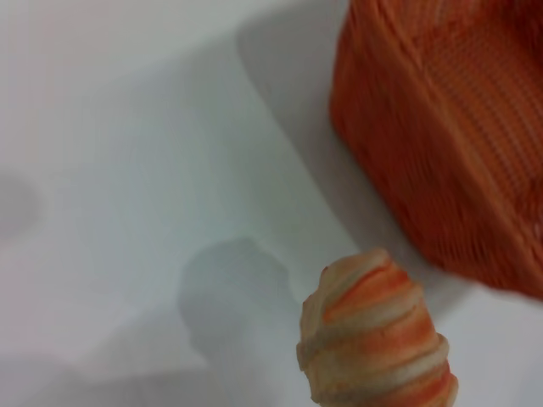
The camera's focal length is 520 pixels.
Question: From the viewpoint of this shot, is the spot at pixel (245, 146) under 0.1 m away? True or false?
Answer: false

Question: the camera and the spot at pixel (265, 202) less than 0.5 m apart? True or false?
Answer: true

Question: Report the depth value at the spot at pixel (338, 210).
Answer: 0.247 m

Question: What distance separates the spot at pixel (160, 41) from the camera?
Answer: 0.237 m

Question: Estimate depth: the spot at pixel (273, 221).
Answer: 0.233 m

Question: How much distance separates the camera from the spot at pixel (304, 242)?
Answer: 0.236 m

Question: Compute the norm of the vector from the spot at pixel (304, 242) to the spot at pixel (160, 41).
Answer: 0.113 m

Question: How much distance lies between the spot at pixel (252, 352) and the spot at pixel (338, 210), point to point?
Answer: 0.078 m

